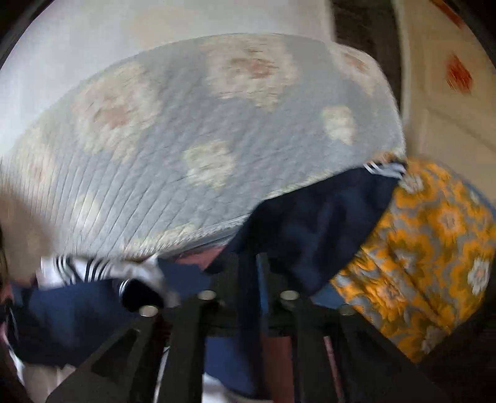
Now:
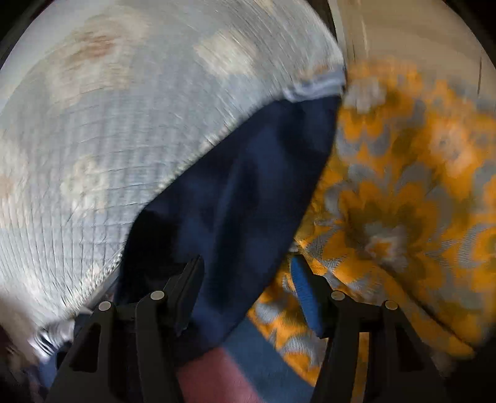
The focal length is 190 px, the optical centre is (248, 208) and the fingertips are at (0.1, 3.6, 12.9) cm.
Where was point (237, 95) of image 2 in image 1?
[337, 154]
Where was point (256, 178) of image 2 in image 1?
[345, 211]
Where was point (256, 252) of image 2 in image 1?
[341, 249]
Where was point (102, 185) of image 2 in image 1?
[226, 170]
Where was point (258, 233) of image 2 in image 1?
[344, 240]
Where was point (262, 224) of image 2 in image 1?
[347, 236]
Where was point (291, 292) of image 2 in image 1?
[355, 275]
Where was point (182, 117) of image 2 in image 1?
[300, 152]
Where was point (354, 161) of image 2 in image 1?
[398, 217]
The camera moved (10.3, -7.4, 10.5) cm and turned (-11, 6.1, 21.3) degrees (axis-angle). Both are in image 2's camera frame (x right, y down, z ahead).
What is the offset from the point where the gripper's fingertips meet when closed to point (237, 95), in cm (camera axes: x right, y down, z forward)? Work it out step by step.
In image 1: (337, 154)
Lens distortion: too large to triangulate
Depth ~ 24.7 cm
Right of the camera ~ -1.6 cm
Down from the camera ~ -17.0 cm
Offset = (right, down, depth) - fingertips = (-1.6, -17.0, 24.7) - (0.1, 3.6, 12.9) = (-1.7, -20.6, 11.8) cm
Between the fingers? no
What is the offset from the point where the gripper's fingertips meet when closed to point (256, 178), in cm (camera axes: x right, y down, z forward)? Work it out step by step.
In image 1: (345, 211)
Lens distortion: too large to triangulate
Depth ~ 18.1 cm
Right of the camera = (x - centre x) * depth / focal length = (256 - 248) * 18.1 / 190 = 0.8 cm
Down from the camera = (y - centre y) * depth / focal length = (178 - 208) * 18.1 / 190 = -2.9 cm
Offset = (right, down, depth) - fingertips = (0.8, -2.9, 18.1) - (0.1, 3.6, 12.9) = (0.7, -6.5, 5.2) cm
Between the fingers? no
